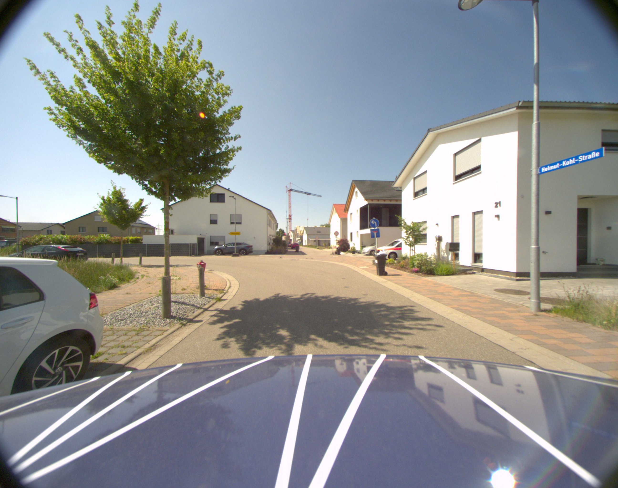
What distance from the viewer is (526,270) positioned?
7458 millimetres

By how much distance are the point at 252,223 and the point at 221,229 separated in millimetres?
4223

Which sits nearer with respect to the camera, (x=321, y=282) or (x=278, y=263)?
(x=321, y=282)

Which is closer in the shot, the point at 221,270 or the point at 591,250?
the point at 591,250

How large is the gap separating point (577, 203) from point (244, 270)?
1518 centimetres

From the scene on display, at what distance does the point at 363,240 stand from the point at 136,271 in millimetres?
22982

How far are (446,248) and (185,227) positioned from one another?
29.0 metres

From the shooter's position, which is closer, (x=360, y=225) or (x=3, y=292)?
(x=3, y=292)

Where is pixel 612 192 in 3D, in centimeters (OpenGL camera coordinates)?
(1047, 185, -752)

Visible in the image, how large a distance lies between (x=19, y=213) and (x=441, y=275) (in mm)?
38708

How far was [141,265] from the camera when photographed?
15.7 metres

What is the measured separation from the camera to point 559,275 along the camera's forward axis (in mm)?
7497

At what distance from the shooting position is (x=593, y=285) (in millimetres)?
6849

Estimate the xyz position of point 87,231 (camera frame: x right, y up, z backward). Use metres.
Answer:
(-53.33, 3.53, -51.90)

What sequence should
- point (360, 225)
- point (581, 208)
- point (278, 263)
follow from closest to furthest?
point (581, 208), point (278, 263), point (360, 225)

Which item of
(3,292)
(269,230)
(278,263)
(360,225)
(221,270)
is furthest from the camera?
(269,230)

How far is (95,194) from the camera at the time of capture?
14.4 m

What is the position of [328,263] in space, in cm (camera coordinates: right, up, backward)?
(141, -133, -1687)

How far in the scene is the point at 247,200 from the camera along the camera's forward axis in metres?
28.9

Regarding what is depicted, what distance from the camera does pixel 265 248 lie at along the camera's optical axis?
29.3m

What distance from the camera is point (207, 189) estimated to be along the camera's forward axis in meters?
6.02

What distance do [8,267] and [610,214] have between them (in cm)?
2536

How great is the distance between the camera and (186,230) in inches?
1133
